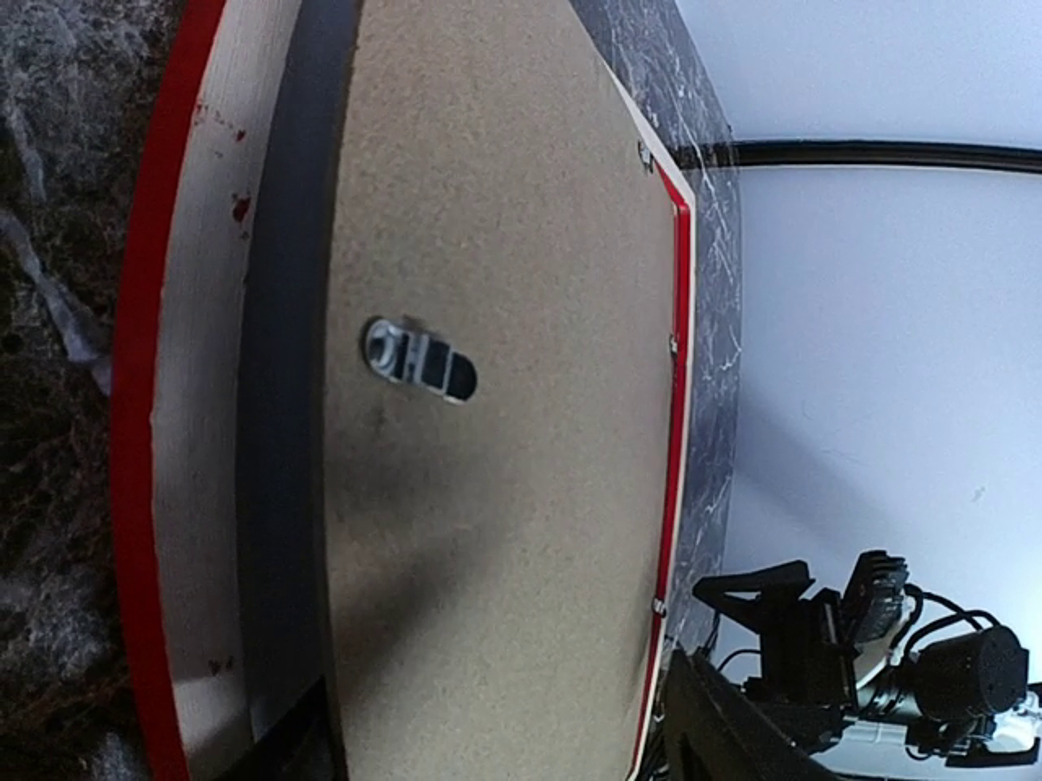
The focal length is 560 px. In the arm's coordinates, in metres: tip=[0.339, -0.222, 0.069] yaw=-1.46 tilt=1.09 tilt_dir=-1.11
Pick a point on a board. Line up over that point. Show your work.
Board: at (507, 326)
Where the gripper would land: (403, 649)
Error right in the image ≈ 0.055 m
Error up in the image ≈ 0.065 m
Image right, in the arm's axes = (cos(yaw), sin(yaw)) = (cos(-1.46), sin(-1.46)) = (0.111, -0.994)
Image up, in the arm's axes = (-sin(yaw), cos(yaw)) = (0.994, 0.111)
Move = error right * image right + error up * image up = 0.055 * (0.111, -0.994) + 0.065 * (0.994, 0.111) = (0.071, -0.047) m
Target = tip + move = (0.339, -0.222) + (0.071, -0.047) = (0.410, -0.269) m
Length of the move = sqrt(0.071^2 + (-0.047)^2) = 0.085 m
Lined up before moving (within 0.02 m)? 0.085 >= 0.02, so no
